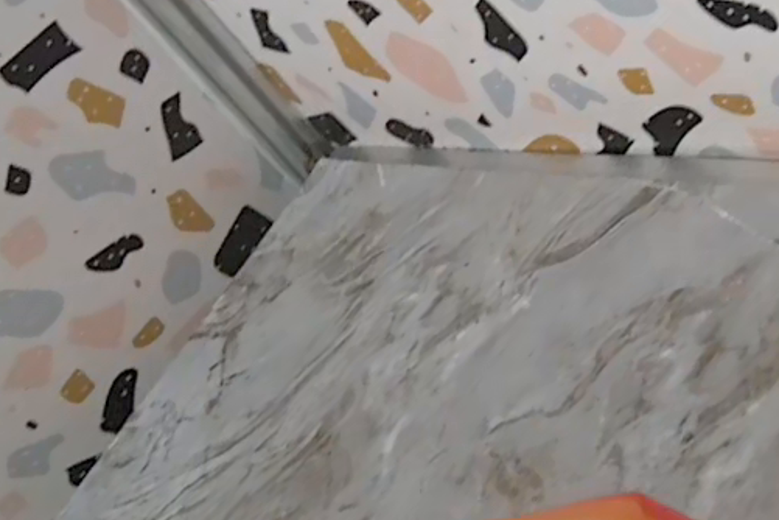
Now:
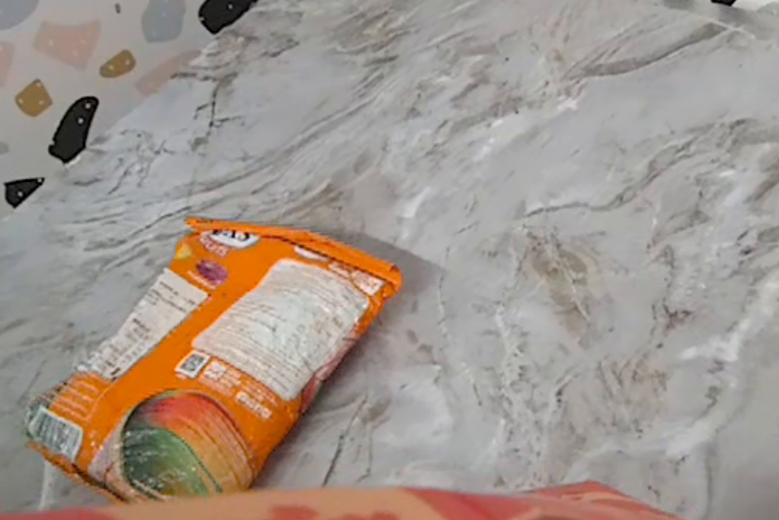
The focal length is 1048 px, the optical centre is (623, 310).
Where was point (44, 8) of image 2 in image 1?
[70, 305]
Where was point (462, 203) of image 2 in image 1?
[432, 429]
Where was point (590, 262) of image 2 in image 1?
[546, 475]
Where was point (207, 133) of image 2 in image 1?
[219, 393]
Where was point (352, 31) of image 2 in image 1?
[335, 261]
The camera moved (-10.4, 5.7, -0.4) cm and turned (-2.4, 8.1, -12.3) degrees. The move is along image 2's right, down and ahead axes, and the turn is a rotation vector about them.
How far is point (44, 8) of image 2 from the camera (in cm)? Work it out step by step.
In image 1: (70, 305)
Lens distortion: small, but non-square pixels can throw off triangulation
Depth by eye ≈ 69.4 cm
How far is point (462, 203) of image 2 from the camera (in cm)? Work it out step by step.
In image 1: (432, 429)
Lens distortion: small
Corrected for the turn = (432, 429) rotated by (2.4, -8.1, 12.3) degrees = (258, 328)
Shift in x = 258 - 462 = -204 px
Pixels from centre = 258 - 623 = -365 px
Depth = (focal length * move right - pixels from centre * move ahead) / shift = (1048 * (-10.4) - (-365) * (-0.4)) / (-204) = (-10899.2 - 146) / (-204) = -11045.2 / (-204) = 54.1 cm
